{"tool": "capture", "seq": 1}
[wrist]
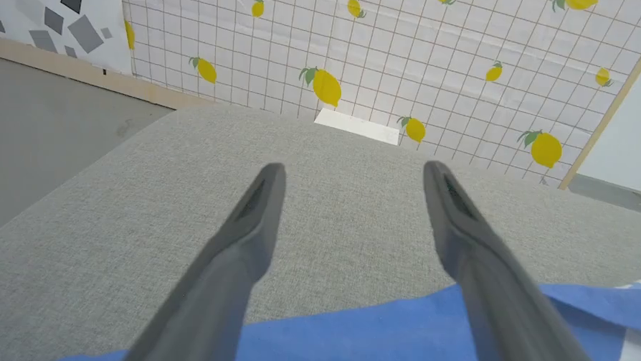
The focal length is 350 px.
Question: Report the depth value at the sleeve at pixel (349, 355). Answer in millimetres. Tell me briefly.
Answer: Estimated at 204 mm.

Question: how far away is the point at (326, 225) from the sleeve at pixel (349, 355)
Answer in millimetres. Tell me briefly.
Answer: approx 109 mm

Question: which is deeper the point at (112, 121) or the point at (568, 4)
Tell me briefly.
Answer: The point at (112, 121) is the more distant one.

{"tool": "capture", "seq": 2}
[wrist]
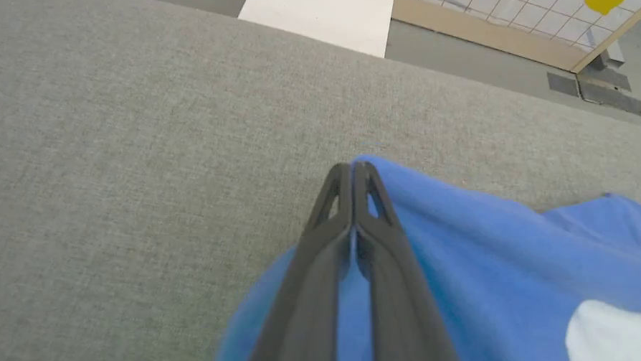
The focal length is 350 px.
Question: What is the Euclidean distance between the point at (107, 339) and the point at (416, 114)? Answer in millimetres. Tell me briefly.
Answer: It comes to 188 mm.

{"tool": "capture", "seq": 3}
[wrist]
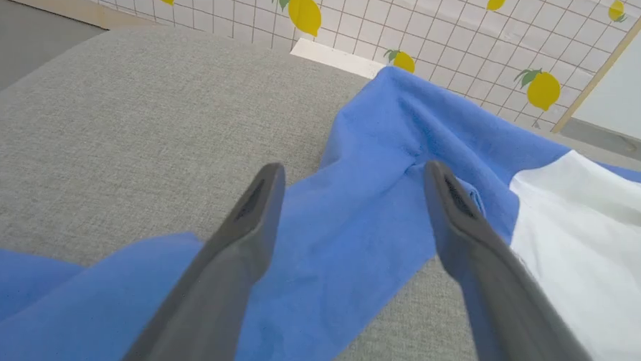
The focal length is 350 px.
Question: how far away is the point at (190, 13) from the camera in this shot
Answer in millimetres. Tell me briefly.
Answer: I'd estimate 841 mm.

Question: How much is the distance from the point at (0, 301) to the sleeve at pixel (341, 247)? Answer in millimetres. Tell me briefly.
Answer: Estimated: 142 mm.

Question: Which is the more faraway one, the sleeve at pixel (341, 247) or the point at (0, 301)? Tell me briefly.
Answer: The sleeve at pixel (341, 247) is further away.

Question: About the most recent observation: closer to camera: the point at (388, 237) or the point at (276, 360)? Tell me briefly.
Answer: The point at (276, 360) sits closer.

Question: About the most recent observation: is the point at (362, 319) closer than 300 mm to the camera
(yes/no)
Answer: Yes.

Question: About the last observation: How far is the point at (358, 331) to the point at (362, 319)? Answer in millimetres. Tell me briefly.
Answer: roughly 6 mm

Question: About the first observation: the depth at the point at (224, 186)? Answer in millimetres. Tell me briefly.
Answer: The point at (224, 186) sits about 312 mm away.

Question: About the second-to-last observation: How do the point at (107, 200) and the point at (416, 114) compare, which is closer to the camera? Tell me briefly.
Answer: The point at (107, 200) sits closer.

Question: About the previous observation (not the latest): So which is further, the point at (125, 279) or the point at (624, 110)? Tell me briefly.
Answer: It would be the point at (624, 110).

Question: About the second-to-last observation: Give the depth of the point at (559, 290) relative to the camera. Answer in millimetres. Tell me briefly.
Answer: The depth is 171 mm.

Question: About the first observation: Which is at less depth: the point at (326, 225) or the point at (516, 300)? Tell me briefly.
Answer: That's the point at (516, 300).

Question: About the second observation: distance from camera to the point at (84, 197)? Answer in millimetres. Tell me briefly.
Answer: It's 166 mm away.

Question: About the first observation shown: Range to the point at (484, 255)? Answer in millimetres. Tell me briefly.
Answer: Estimated at 86 mm.

